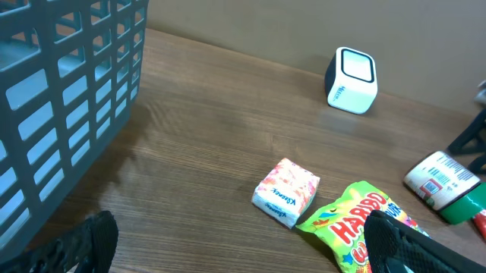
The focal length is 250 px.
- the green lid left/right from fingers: Right 0.28 metres
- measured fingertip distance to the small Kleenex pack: 0.18 metres
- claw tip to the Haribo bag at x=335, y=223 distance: 0.20 metres
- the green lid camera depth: 0.31 metres
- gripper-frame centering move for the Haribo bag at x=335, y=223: Right 0.10 metres, down 0.12 metres
